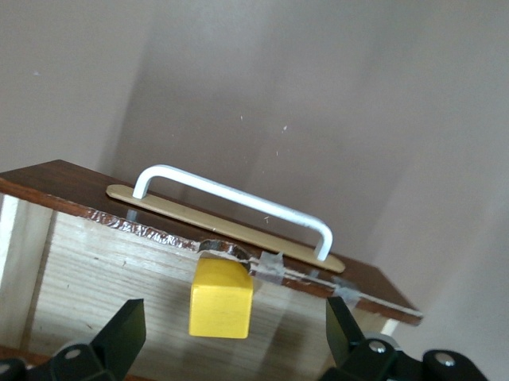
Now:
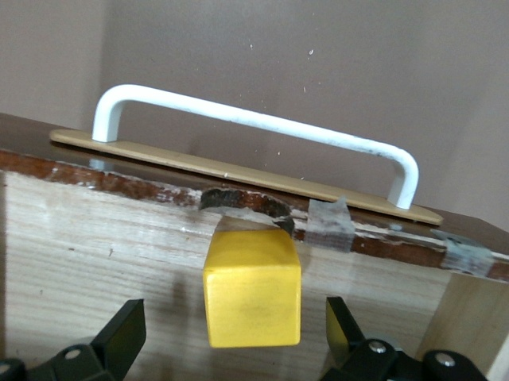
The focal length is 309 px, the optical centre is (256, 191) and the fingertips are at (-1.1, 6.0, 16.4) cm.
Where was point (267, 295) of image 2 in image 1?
[230, 305]
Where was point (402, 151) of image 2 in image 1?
[323, 225]
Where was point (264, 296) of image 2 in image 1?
[228, 305]
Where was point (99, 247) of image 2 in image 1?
[116, 259]
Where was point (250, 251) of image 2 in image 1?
[222, 275]
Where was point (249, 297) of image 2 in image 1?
[218, 305]
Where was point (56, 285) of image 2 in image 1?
[79, 282]
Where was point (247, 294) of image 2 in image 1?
[217, 303]
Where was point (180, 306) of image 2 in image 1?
[168, 306]
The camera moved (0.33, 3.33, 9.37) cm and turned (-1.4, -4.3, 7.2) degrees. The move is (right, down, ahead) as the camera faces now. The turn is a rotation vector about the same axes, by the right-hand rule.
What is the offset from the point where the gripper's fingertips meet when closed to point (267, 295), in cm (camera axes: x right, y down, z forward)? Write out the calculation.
Match in image 1: (230, 305)
Lens distortion: small
Without the rotation = (230, 305) rotated by (1.4, 4.3, -7.2) degrees = (267, 297)
Parallax in y = 297 - 295 = 2 px, too small to triangulate
Depth: about 14.7 cm
Right of the camera = (x - centre x) * depth / focal length = (267 - 256) * 14.7 / 309 = 0.5 cm
Down from the camera = (y - centre y) * depth / focal length = (295 - 191) * 14.7 / 309 = 4.9 cm
From the fingertips = (right, down, depth) - fingertips = (0.5, 4.9, 14.7) - (-1.1, 6.0, 16.4) = (1.6, -1.1, -1.7) cm
Between the fingers? maybe
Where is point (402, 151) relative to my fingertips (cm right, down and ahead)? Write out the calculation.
Match in image 1: (323, 225)
Lens distortion: small
Without the rotation = (323, 225) rotated by (1.4, 4.3, -7.2) degrees = (351, 208)
Parallax in y = 208 - 151 = 57 px
Pixels from centre = 208 - 191 = 17 px
Depth = (focal length * move down - pixels from centre * move ahead) / parallax = (309 * 3.33 - 17 * 9.37) / 57 = (1028.97 - 159.29) / 57 = 869.68 / 57 = 15.3 cm
Right of the camera = (x - centre x) * depth / focal length = (402 - 256) * 15.3 / 309 = 7.2 cm
Down from the camera = (y - centre y) * depth / focal length = (151 - 191) * 15.3 / 309 = -2.0 cm
From the fingertips = (right, down, depth) - fingertips = (7.2, -2.0, 15.3) - (-1.1, 6.0, 16.4) = (8.3, -8.0, -1.1) cm
Between the fingers? no
